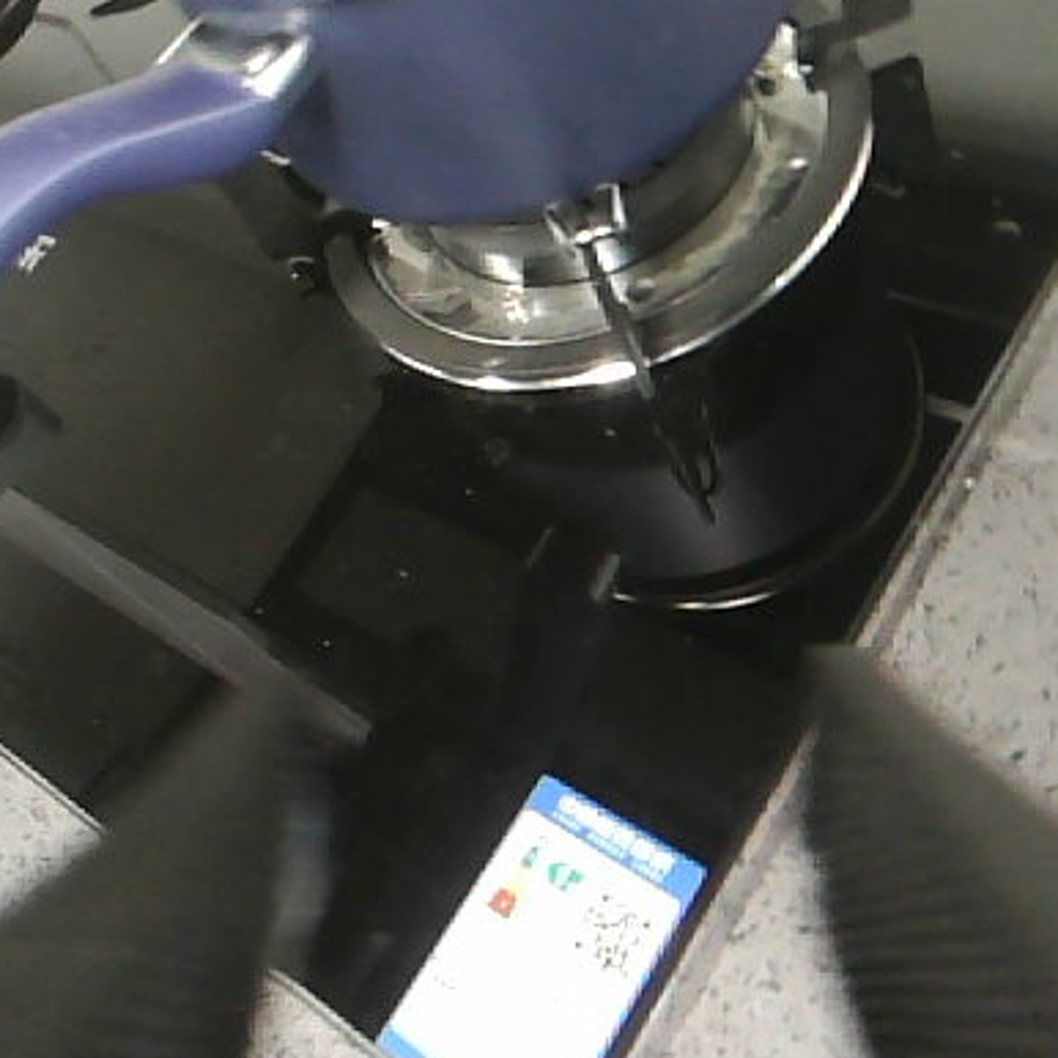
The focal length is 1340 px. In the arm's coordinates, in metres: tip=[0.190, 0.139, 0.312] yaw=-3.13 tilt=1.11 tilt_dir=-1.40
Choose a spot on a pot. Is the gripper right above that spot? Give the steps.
Pot: pixel (500, 37)
Spot straight below the gripper: below the image
Error right in the image: about -0.027 m
Error up in the image: about 0.191 m
Image right, in the arm's axes = (cos(yaw), sin(yaw)) = (cos(-3.13), sin(-3.13)) = (-1.000, -0.012)
Image up, in the arm's axes = (-sin(yaw), cos(yaw)) = (0.012, -1.000)
Move = error right * image right + error up * image up = -0.027 * (-1.000, -0.012) + 0.191 * (0.012, -1.000) = (0.029, -0.191) m
Goal = tip + move = (0.190, 0.139) + (0.029, -0.191) = (0.219, -0.052) m
Length of the move = sqrt(0.029^2 + (-0.191)^2) = 0.193 m
Lined up (within 0.02 m)? 0.193 >= 0.02, so no
